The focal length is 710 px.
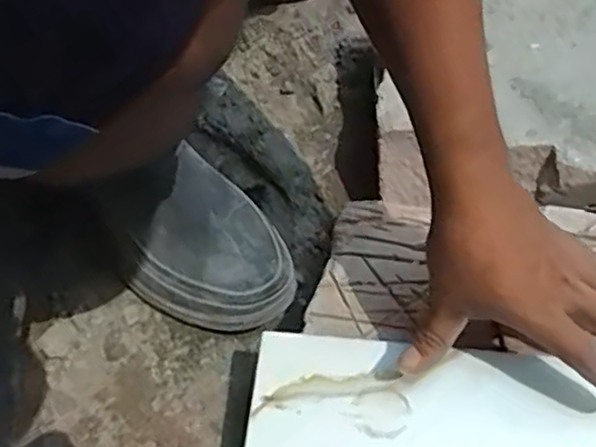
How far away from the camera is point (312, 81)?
672 mm

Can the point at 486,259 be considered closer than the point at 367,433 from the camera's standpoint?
Yes

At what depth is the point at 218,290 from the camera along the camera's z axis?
1.776ft

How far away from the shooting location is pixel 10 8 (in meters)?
0.193

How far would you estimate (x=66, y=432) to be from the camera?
545 millimetres

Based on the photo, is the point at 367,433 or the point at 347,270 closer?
the point at 367,433

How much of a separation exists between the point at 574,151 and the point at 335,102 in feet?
0.760

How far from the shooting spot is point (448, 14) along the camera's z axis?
0.335 metres

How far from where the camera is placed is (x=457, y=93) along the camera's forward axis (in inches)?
13.87

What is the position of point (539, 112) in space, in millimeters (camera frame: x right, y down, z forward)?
(188, -87, 535)

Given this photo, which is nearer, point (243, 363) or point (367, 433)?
point (367, 433)

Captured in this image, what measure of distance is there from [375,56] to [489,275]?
341 millimetres

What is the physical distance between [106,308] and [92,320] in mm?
14

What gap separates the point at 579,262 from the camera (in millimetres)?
404

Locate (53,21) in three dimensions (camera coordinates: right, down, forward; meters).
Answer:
(-0.066, -0.055, 0.195)

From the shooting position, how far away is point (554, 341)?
1.289ft

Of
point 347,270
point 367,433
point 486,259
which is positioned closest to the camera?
point 486,259

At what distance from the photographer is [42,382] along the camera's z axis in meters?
0.555

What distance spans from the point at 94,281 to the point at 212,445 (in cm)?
16.2

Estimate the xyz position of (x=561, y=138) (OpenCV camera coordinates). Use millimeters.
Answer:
(201, -65, 522)

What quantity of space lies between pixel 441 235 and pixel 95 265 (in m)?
0.310

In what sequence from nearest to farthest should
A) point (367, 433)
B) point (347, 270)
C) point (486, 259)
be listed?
point (486, 259), point (367, 433), point (347, 270)
